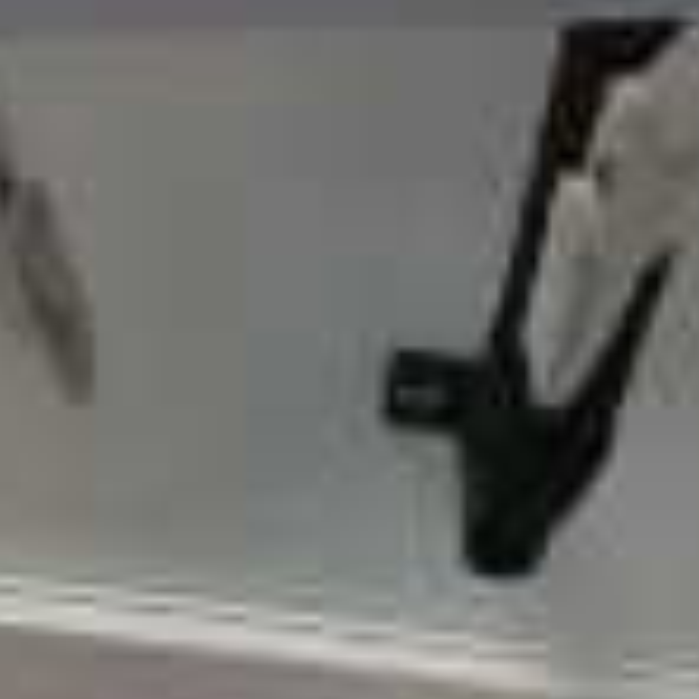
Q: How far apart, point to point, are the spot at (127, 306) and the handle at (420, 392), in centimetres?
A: 8.3
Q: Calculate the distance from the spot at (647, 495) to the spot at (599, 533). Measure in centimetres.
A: 2.0
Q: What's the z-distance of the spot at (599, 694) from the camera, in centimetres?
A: 33.0
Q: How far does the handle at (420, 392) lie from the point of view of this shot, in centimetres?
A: 27.4
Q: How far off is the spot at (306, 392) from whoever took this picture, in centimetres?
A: 28.2
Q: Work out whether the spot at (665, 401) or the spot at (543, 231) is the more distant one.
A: spot at (665, 401)
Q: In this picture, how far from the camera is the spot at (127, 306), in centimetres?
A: 27.1
